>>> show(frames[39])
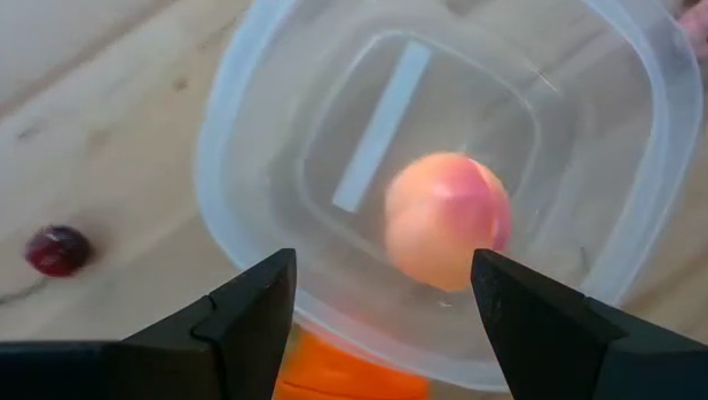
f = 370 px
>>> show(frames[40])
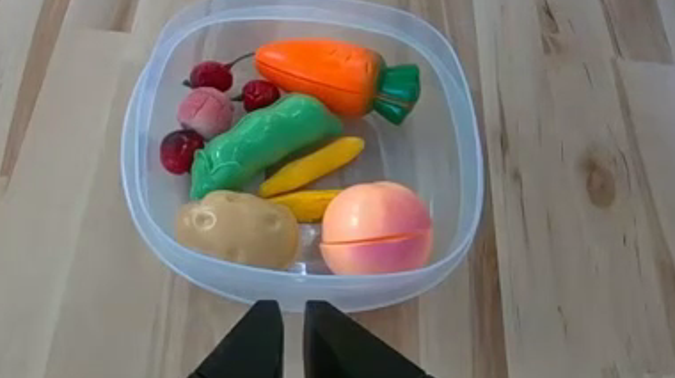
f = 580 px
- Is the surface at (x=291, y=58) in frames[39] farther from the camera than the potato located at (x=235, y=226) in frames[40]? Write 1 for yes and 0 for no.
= 0
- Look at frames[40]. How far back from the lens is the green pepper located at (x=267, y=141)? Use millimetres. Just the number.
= 296
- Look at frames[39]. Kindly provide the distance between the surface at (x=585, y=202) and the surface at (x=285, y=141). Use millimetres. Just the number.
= 156
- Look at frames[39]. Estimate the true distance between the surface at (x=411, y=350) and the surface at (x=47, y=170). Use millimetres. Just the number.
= 199
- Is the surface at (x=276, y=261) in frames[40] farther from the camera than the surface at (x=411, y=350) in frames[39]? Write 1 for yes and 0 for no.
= 1
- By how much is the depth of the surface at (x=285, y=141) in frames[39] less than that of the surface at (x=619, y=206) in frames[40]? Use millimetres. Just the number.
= 179
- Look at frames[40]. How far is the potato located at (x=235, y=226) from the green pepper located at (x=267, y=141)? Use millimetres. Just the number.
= 52
